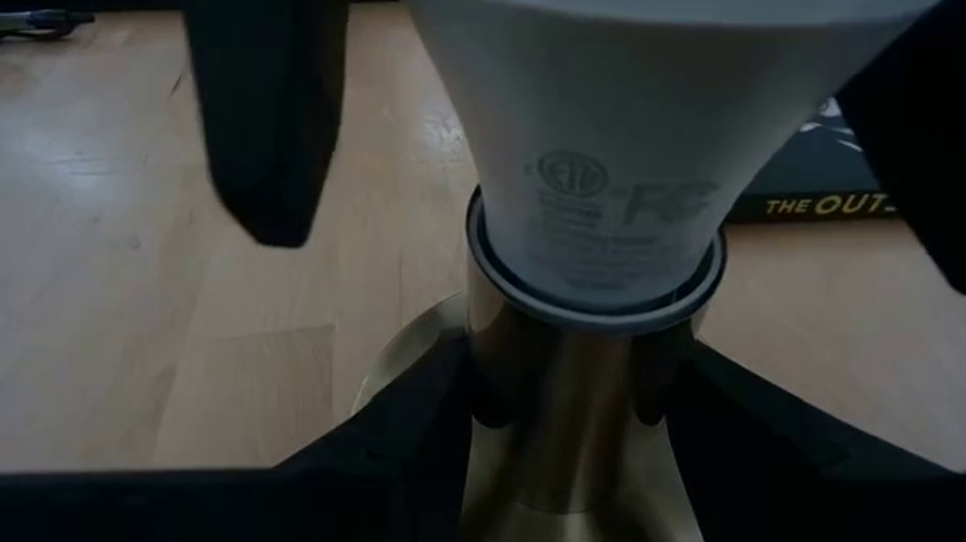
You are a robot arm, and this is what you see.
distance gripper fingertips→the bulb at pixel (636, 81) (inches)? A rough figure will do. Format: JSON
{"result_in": 3}

